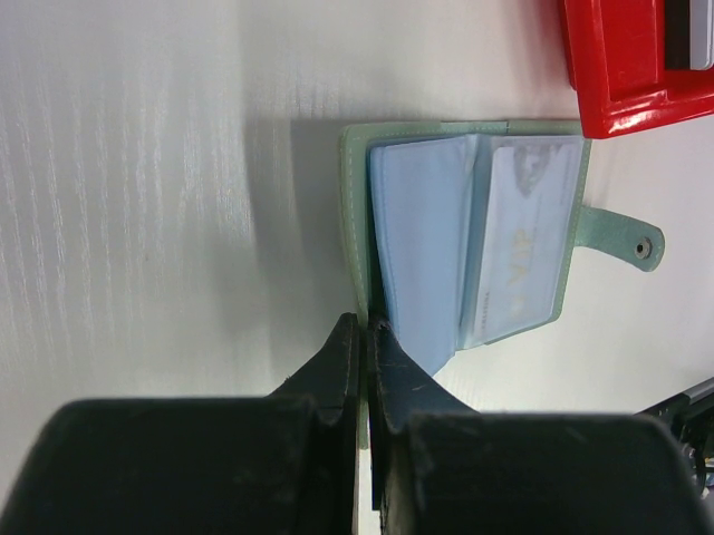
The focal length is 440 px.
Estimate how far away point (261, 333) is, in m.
0.156
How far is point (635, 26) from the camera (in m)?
0.167
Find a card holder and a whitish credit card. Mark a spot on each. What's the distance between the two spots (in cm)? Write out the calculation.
Card holder: pixel (432, 220), depth ≈ 14.9 cm
Whitish credit card: pixel (533, 175), depth ≈ 18.3 cm
Difference in the image plane ≈ 5.3 cm
Depth difference = 18.3 - 14.9 = 3.4 cm
Straight-line distance = √(difference in the image plane² + depth difference²) = √(5.3² + 3.4²) = 6.3 cm
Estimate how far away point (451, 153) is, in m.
0.149
